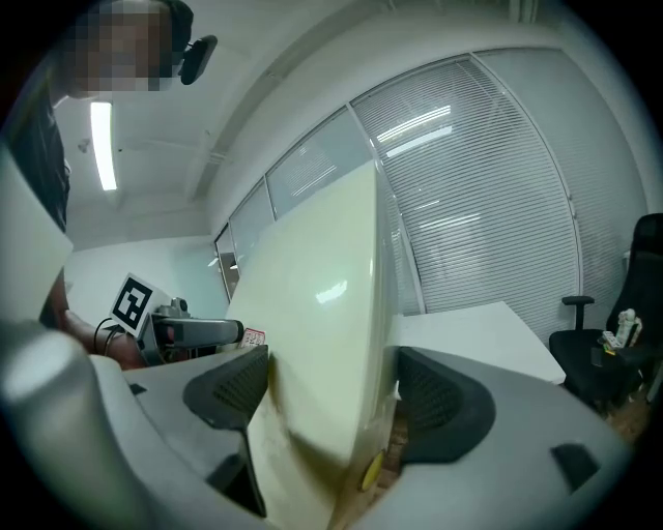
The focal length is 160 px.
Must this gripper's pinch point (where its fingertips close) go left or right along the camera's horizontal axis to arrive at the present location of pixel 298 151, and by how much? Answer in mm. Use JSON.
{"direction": "left", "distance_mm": 294}

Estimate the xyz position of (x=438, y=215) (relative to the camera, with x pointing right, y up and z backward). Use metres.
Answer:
(0.594, 0.285, -0.759)

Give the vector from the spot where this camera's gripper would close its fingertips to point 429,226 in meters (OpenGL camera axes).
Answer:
(0.557, 0.284, -0.690)

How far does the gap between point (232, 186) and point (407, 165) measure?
87.22 inches

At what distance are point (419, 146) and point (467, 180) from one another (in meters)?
0.35

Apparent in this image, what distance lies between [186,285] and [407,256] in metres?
3.19

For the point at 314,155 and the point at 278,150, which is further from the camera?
the point at 278,150

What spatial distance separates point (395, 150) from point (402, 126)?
18.3 centimetres

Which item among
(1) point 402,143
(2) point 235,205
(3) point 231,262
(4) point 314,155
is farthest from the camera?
(3) point 231,262

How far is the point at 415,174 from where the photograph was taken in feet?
2.56

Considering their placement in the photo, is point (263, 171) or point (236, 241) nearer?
point (263, 171)

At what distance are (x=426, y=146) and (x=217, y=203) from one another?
2.97m

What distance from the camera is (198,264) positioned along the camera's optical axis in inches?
89.33

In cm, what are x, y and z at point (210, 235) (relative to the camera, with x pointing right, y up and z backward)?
(-226.3, 57.8, -244.8)

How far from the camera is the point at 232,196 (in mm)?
1877

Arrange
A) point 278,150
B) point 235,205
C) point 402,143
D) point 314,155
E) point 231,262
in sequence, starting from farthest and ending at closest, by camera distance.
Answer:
point 231,262 > point 235,205 > point 278,150 > point 314,155 > point 402,143

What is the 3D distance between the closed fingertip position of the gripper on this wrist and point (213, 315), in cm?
312.6

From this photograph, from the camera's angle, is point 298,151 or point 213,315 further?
point 213,315

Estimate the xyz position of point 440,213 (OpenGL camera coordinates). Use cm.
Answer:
(60.3, 29.6, -75.1)

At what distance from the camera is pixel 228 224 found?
207.3cm

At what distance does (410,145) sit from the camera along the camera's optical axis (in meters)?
0.76

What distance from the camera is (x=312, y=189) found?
3.833ft

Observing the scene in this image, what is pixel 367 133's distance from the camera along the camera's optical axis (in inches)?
34.34

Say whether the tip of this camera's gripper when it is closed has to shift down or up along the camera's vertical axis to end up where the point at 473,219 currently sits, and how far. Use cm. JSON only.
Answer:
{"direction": "up", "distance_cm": 30.4}

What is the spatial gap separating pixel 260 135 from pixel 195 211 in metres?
2.07

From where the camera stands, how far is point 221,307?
94.83 inches

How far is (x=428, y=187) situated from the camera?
76.1cm
